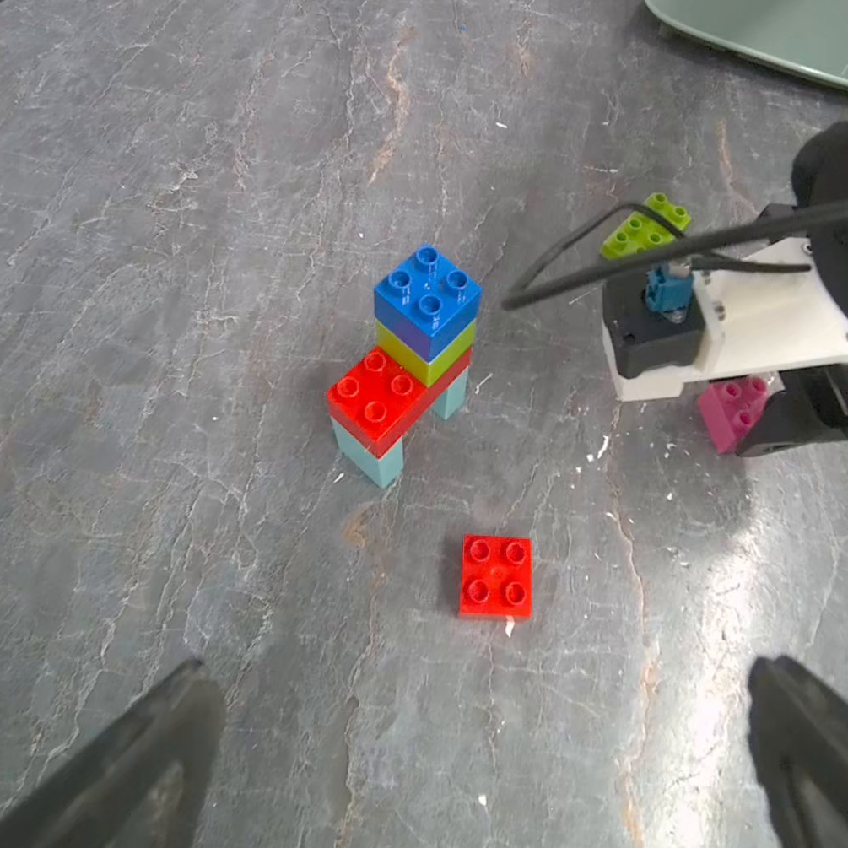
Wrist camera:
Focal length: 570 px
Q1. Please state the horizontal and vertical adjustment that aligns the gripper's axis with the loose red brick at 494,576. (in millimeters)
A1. Right: 5 mm, down: 107 mm

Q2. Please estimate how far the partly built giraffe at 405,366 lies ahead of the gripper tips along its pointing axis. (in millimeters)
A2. 160 mm

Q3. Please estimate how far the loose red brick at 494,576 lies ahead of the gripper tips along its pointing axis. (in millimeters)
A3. 122 mm

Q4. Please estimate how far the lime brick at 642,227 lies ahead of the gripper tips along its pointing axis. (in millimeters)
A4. 309 mm

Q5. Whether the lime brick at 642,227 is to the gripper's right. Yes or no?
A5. Yes

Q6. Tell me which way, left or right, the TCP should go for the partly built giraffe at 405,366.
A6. Left

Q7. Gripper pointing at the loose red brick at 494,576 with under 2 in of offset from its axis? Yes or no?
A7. No

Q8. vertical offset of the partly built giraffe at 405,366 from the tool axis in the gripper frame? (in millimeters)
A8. Down: 28 mm

